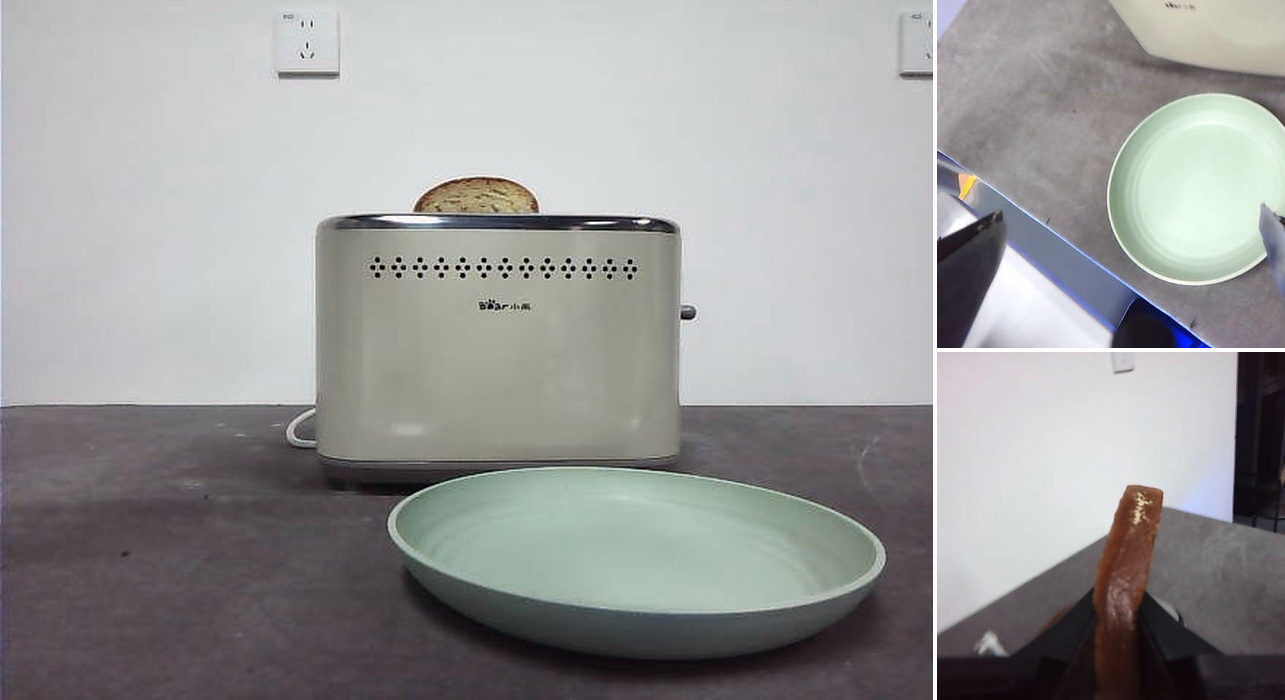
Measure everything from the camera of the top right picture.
Prompt: Check: the toaster near (1237,11) lies to the left of the end effector? True or false?
Response: false

Prompt: how far left-right is the plate near (1138,137) relative to the hand
Give it in centimeters.
Response: 0.3 to the right

Prompt: How far must the end effector move forward until its tips are level with the plate near (1138,137), in centimeters? Digits only.
Response: 29.1

Prompt: Along the approach direction, how far is the toaster near (1237,11) past the fingertips, in centimeters? Digits only.
Response: 21.8

Prompt: In the wrist camera image, does the gripper need to move up or down to point straight at the toaster near (1237,11)?
Response: up

